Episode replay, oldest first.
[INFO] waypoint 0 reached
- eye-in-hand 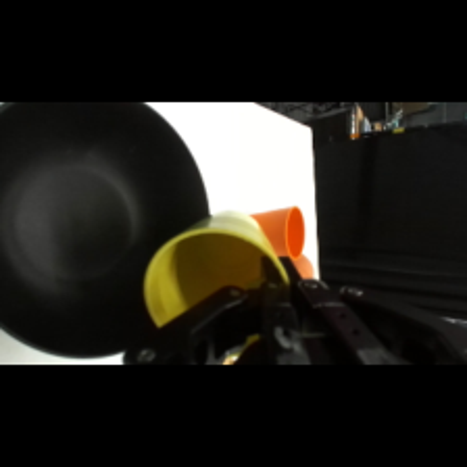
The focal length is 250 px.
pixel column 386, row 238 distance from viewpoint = 130.7cm
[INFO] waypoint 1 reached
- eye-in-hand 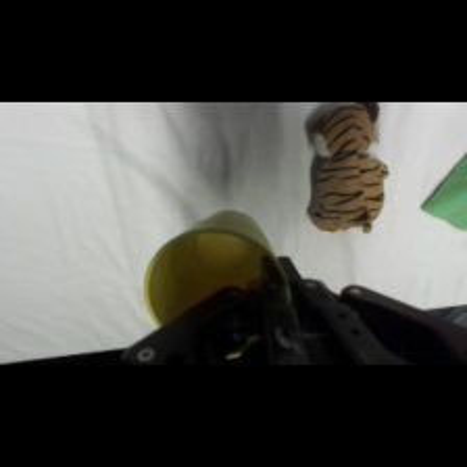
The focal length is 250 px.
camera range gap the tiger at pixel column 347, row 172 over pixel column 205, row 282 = 6.8cm
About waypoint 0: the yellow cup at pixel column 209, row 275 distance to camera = 19.6cm
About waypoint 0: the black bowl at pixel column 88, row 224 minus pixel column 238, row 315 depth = 9.7cm
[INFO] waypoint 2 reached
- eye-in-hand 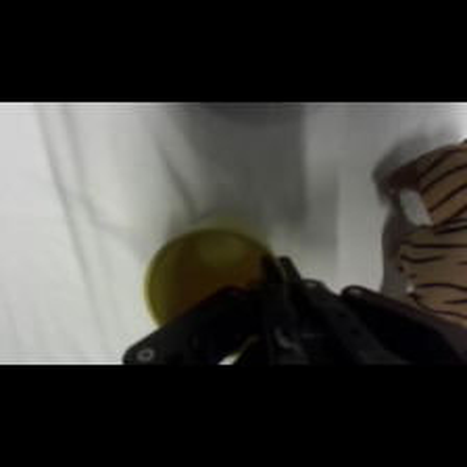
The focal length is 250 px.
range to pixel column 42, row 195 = 20.1cm
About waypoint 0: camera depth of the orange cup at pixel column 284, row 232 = 35.7cm
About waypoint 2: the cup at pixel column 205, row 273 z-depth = 19.9cm
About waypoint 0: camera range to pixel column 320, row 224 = 147.1cm
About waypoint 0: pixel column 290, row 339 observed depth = 7.9cm
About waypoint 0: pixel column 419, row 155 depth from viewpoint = 119.6cm
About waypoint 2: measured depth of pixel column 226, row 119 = 18.9cm
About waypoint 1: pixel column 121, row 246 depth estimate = 35.6cm
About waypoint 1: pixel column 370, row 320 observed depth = 10.7cm
